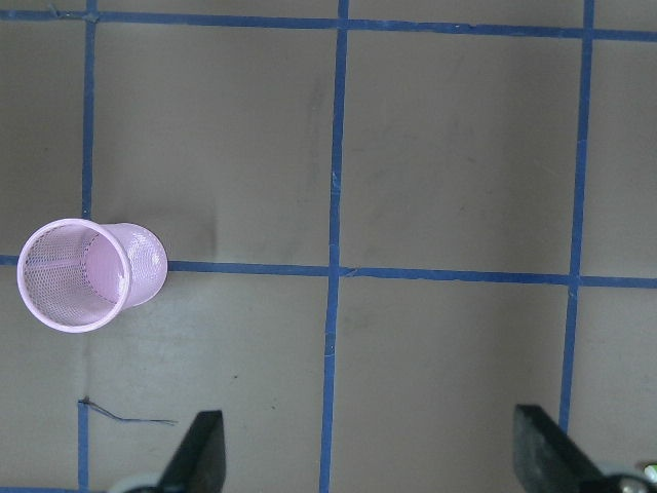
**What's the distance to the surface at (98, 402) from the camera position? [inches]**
Maybe 19in.

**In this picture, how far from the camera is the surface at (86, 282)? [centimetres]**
46cm or so.

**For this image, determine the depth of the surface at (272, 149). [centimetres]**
Approximately 46cm.

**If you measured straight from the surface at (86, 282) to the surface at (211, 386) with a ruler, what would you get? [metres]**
Looks like 0.16m.

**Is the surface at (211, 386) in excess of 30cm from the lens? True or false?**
True

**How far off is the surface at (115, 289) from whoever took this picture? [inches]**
Maybe 18in.

